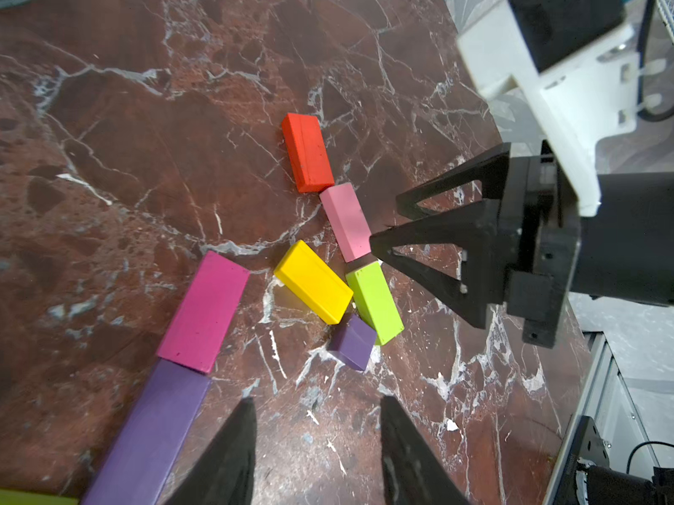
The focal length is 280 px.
Is 5.4 cm more than the distance from the fingertips to the purple bar at (153, 433)? Return JSON.
Answer: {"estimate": false}
